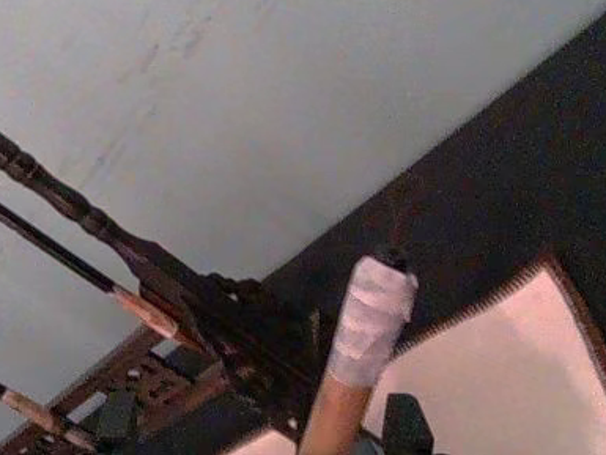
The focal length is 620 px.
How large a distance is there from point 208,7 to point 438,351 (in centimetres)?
24.2

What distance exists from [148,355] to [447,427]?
15.5 centimetres

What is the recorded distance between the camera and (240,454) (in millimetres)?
377

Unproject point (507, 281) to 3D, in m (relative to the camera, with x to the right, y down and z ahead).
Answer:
(0.095, 0.025, 0.304)

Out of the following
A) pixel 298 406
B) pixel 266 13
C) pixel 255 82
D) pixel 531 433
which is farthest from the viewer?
pixel 255 82

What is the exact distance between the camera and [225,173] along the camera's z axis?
1.476 feet

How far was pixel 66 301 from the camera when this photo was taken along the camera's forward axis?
53.7cm

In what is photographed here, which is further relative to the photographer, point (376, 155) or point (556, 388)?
point (376, 155)

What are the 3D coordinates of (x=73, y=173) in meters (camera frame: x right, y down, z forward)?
(-0.174, -0.041, 0.454)

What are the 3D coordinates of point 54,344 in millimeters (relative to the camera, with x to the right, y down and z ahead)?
(-238, 112, 573)

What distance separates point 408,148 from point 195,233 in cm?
17.4

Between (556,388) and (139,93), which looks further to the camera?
(139,93)

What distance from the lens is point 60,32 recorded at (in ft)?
1.269

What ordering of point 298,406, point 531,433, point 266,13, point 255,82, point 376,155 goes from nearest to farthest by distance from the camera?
point 531,433 → point 298,406 → point 266,13 → point 255,82 → point 376,155

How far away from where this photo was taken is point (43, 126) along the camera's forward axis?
16.90 inches

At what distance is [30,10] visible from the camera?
0.378 meters

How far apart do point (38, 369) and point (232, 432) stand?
298 millimetres

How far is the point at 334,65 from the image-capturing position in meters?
0.399

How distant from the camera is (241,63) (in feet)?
1.309

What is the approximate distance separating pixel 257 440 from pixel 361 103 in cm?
22.4

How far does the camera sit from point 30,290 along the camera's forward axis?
1.742ft

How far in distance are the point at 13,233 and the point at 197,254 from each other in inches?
6.15
